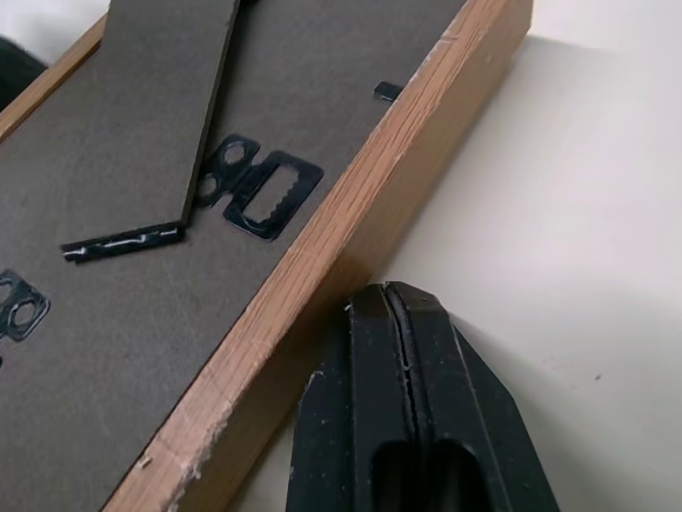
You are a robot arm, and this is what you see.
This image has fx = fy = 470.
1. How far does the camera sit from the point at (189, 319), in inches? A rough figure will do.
~4 in.
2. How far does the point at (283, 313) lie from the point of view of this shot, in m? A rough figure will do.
~0.08 m.
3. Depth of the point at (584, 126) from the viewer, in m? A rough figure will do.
~0.12 m.
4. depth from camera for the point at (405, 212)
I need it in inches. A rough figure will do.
~4 in.
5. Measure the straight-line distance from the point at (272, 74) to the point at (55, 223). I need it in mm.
~67 mm.
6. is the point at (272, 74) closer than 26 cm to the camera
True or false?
True.
